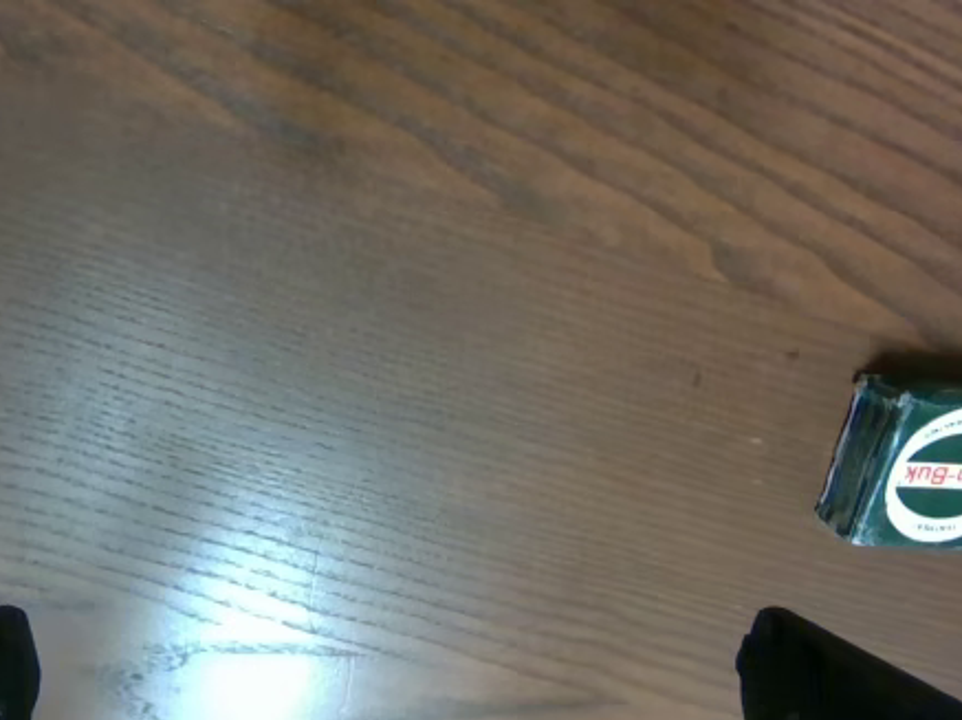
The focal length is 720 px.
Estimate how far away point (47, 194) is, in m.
0.228
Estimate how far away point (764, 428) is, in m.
0.278
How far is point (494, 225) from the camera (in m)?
0.245
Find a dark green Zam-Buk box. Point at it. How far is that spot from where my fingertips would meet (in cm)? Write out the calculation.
Where the fingertips would meet: at (375, 651), depth ~ 9.5 cm
Dark green Zam-Buk box: at (936, 450), depth ~ 25.8 cm
Ahead = object depth - fingertip depth = 25.8 - 9.5 = 16.3 cm
Right of the fingertips ~ 20.3 cm
Down from the fingertips ~ -1.5 cm
Straight-line distance = sqrt(ahead**2 + right**2 + down**2) = sqrt(16.3**2 + 20.3**2 + (-1.5)**2) = 26.1 cm
